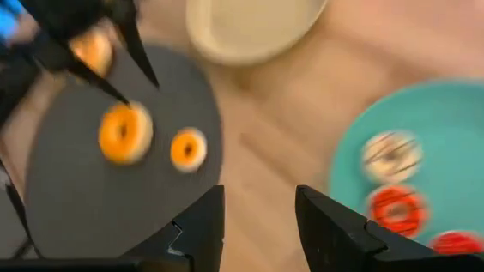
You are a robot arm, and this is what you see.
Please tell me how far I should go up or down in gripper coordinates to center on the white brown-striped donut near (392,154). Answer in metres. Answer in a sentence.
The up/down offset of the white brown-striped donut near (392,154) from the tool axis, in the gripper's own frame, is 0.036 m down.
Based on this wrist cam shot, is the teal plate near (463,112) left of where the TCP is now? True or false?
False
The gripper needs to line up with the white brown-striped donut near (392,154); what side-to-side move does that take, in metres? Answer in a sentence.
The off-center distance of the white brown-striped donut near (392,154) from the gripper centerline is 0.129 m to the right.
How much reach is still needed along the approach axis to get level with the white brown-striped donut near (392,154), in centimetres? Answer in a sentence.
Projected onto the approach axis, the distance from the fingertips to the white brown-striped donut near (392,154) comes to 14.1 cm.
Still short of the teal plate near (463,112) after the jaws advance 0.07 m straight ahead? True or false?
True
